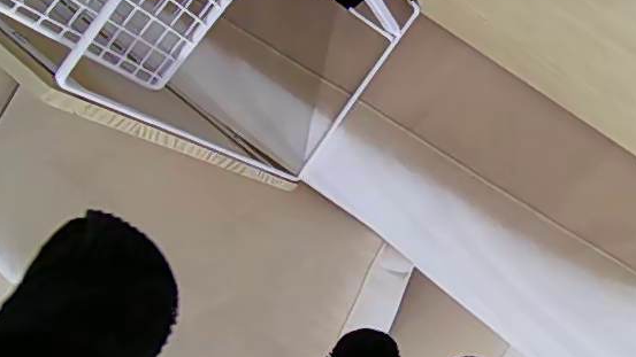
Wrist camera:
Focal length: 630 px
distance camera the spot at x=582, y=76
A. 21 cm
B. 14 cm
C. 32 cm
D. 48 cm
C
What distance separates the spot at x=55, y=154 from the camera?
A. 87 cm
B. 58 cm
B
For this image, determine the depth of the spot at x=280, y=210.
A. 112 cm
B. 25 cm
C. 12 cm
D. 53 cm
D
Measure how far the spot at x=280, y=210 and the spot at x=582, y=76 are from each other.
A. 53 cm
B. 28 cm
B
the spot at x=585, y=333 further from lens than the spot at x=15, y=261
A. No
B. Yes
A
Give me the range from the camera to the spot at x=433, y=245.
A. 26 cm
B. 47 cm
B
Compute the depth of the spot at x=454, y=234 in camera coordinates.
A. 46 cm
B. 90 cm
A
